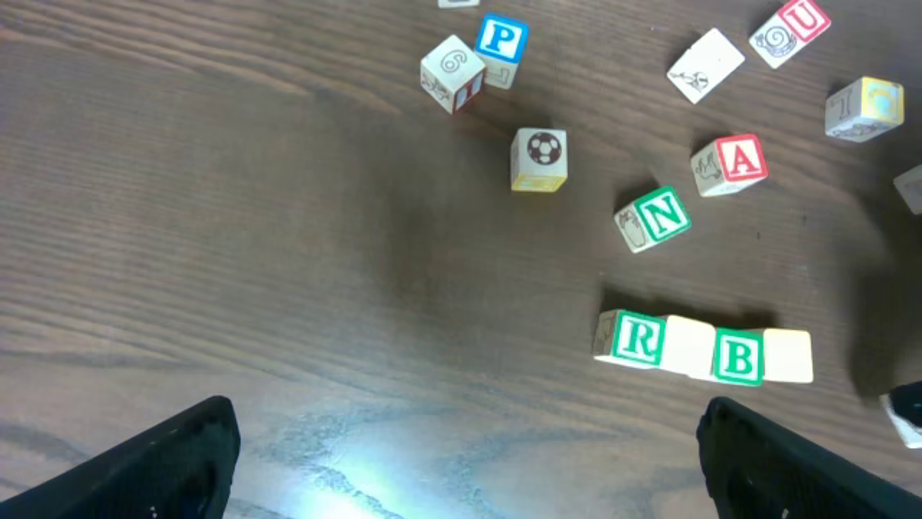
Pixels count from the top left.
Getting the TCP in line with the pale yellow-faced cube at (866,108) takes 27cm to the right and 3cm up.
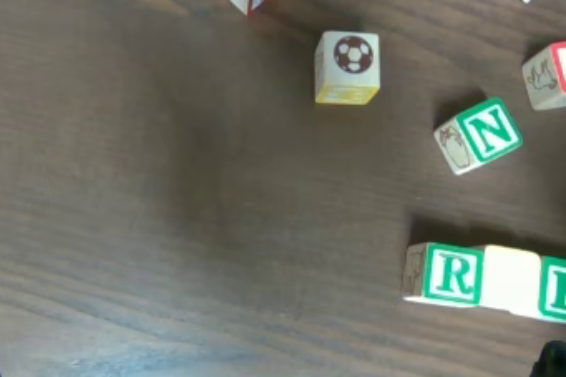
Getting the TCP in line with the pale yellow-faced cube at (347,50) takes 5cm to the right and 1cm up.
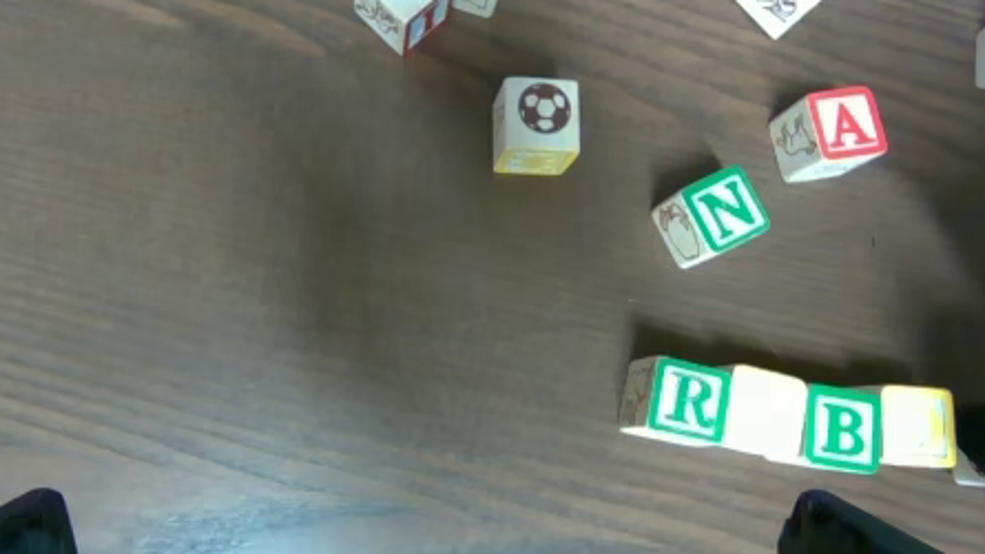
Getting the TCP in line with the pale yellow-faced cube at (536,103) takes 5cm to the right and 1cm up.
